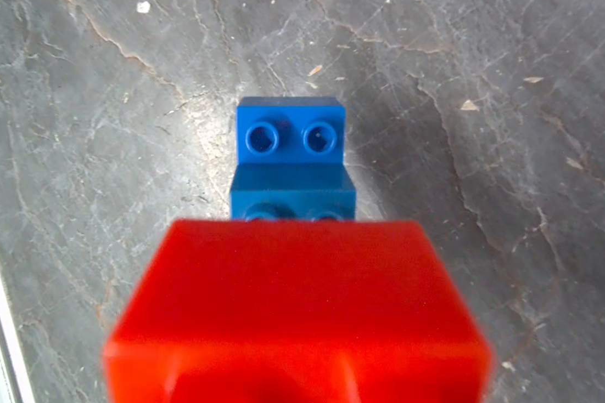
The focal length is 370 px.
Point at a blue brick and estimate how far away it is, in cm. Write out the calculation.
Position in the image: (272, 190)
Edge pixels: (230, 191), (355, 191)
Size in pixels = 355 − 230 = 125 px
Physical size ≈ 3.1 cm
Depth = focal length × physical size / size in pixels = 370 × 3.1 / 125 = 9.2 cm
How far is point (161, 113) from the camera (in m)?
0.19
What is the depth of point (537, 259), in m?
0.14
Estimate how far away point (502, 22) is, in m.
0.15
